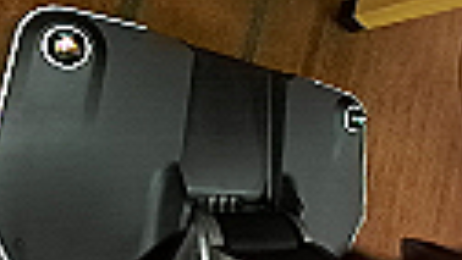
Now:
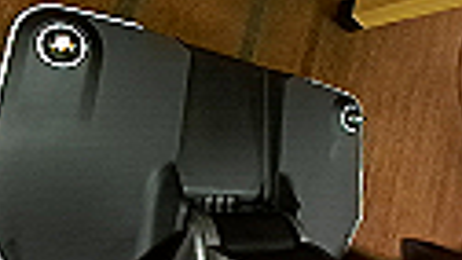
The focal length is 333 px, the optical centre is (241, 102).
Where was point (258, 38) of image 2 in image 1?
[260, 38]
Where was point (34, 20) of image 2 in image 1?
[37, 23]
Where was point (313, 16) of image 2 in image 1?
[315, 16]
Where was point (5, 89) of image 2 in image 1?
[11, 90]
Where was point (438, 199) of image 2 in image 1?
[441, 199]
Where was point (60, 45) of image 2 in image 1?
[64, 45]
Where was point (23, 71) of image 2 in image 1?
[28, 72]
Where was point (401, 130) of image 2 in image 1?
[404, 130]
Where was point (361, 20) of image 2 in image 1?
[363, 20]
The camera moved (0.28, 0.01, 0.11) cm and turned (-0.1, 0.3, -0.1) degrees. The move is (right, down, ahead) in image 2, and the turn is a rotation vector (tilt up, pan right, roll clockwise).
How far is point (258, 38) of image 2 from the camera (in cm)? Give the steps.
Same point in image 1: (260, 38)
Lens distortion: small
Corrected for the turn = (260, 38) rotated by (0.1, -0.3, 0.1) degrees = (258, 37)
Shift in y = 37 - 38 = -1 px, too small to triangulate
Depth ≈ 92.3 cm
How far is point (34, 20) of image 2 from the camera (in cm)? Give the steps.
Same point in image 1: (37, 23)
Lens distortion: small
Corrected for the turn = (37, 23) rotated by (0.1, -0.3, 0.1) degrees = (35, 22)
Shift in y = 22 - 20 = 2 px, too small to triangulate
Depth ≈ 39.9 cm
